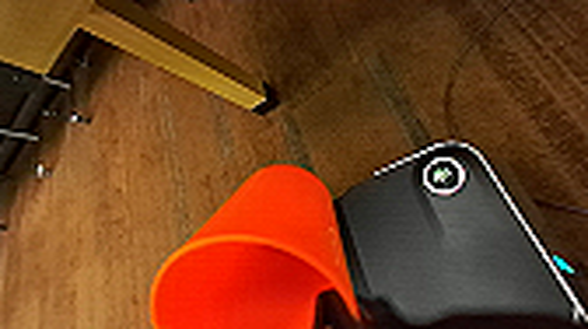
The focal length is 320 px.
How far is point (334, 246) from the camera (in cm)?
13.9
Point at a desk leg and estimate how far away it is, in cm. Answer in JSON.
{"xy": [120, 22], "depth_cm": 62.9}
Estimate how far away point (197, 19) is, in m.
1.54
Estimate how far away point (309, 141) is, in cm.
97.1
